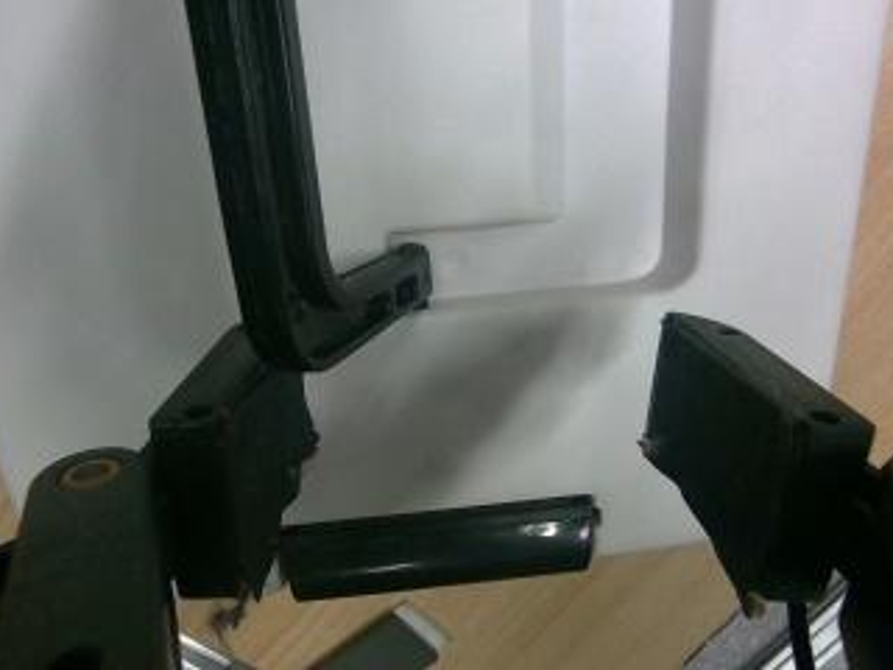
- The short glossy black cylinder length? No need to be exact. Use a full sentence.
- Measured along its longest side, the short glossy black cylinder is about 7 cm.
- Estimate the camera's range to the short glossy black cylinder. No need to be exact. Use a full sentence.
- The depth of the short glossy black cylinder is 13 cm.
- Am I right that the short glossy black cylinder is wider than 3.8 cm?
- no
